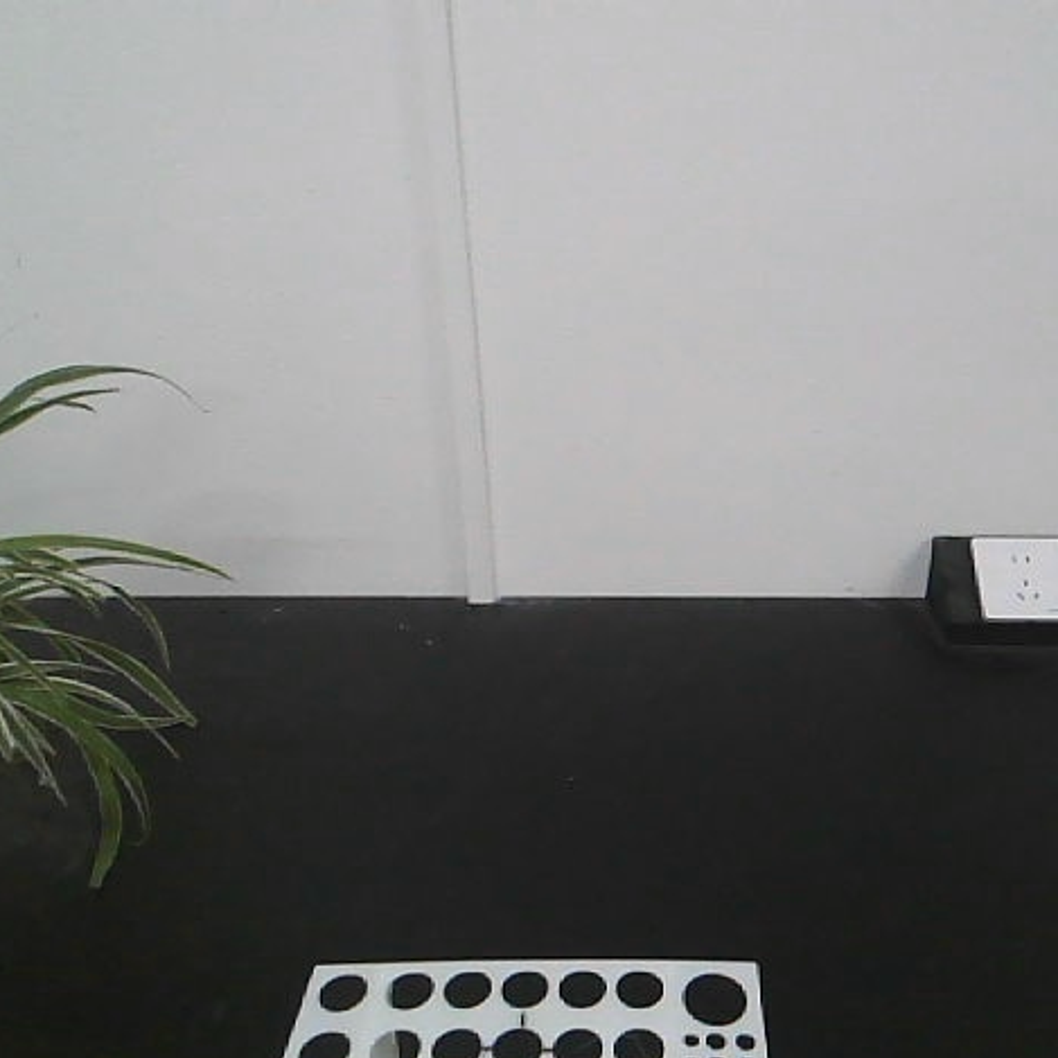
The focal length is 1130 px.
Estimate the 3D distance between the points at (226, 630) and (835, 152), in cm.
69.9
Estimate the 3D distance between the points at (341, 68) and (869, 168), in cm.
43.2
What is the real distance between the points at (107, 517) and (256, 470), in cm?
16.0
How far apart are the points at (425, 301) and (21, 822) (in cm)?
50.9
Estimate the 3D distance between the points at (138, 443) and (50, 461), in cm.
8.6
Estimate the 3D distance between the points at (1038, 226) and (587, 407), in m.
0.414
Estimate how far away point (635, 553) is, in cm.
106.9
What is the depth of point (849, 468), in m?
1.023
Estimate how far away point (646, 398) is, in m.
1.003
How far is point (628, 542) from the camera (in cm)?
106.2
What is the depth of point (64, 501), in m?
1.052
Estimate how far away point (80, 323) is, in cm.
97.9
